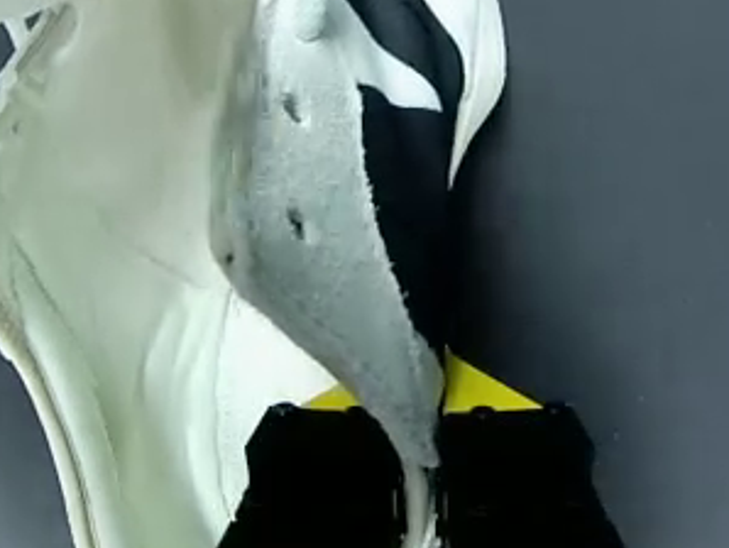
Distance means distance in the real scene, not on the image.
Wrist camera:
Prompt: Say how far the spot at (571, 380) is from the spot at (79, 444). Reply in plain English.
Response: roughly 17.2 centimetres

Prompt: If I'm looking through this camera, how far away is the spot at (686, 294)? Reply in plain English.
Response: Roughly 16.0 centimetres from the viewpoint.

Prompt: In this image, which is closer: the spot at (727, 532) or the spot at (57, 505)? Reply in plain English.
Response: It looks like the spot at (727, 532) is nearer.

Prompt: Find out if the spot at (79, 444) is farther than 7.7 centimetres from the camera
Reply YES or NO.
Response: YES

